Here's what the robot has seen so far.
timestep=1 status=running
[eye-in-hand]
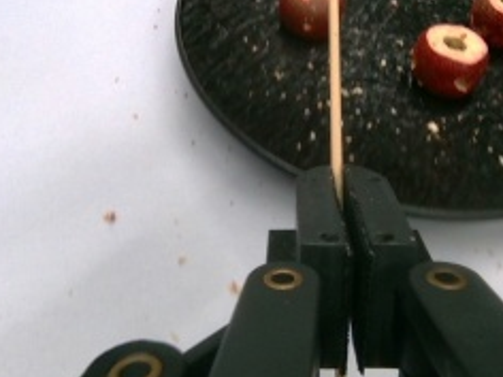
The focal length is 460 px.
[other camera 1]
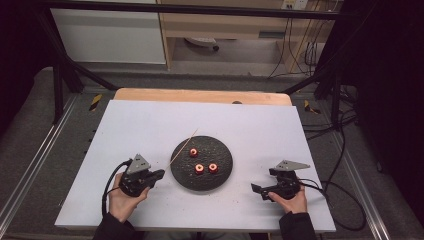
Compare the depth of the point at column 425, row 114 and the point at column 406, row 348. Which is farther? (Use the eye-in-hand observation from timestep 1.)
That would be the point at column 425, row 114.
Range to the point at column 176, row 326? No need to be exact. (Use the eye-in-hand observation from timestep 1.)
Estimated at 153 mm.
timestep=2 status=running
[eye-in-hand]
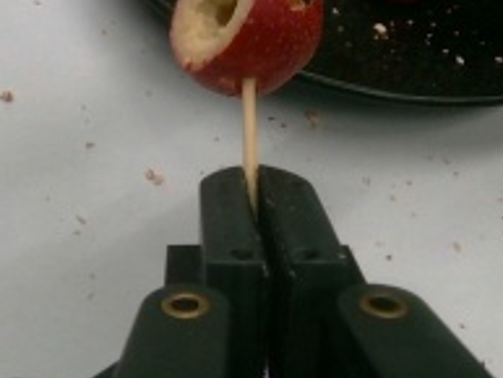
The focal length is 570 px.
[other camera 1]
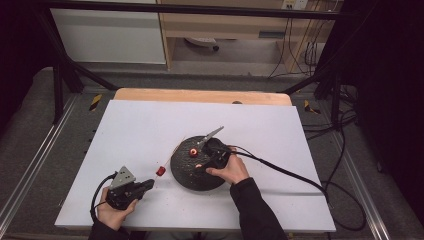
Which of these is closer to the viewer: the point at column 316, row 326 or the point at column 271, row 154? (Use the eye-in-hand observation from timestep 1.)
The point at column 316, row 326 is closest.
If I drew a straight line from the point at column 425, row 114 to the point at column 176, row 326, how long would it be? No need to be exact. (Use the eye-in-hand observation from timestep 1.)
I get 127 mm.
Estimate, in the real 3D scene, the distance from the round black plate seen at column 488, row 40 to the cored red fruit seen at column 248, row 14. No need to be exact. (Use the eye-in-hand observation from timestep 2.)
About 150 mm apart.
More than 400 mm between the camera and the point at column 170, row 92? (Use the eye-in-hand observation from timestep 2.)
Nope
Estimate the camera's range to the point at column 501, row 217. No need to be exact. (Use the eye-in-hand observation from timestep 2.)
178 mm.
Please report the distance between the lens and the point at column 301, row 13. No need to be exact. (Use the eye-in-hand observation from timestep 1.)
About 199 mm from the camera.
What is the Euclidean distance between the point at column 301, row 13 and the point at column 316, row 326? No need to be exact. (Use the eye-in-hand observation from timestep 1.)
Roughly 167 mm.
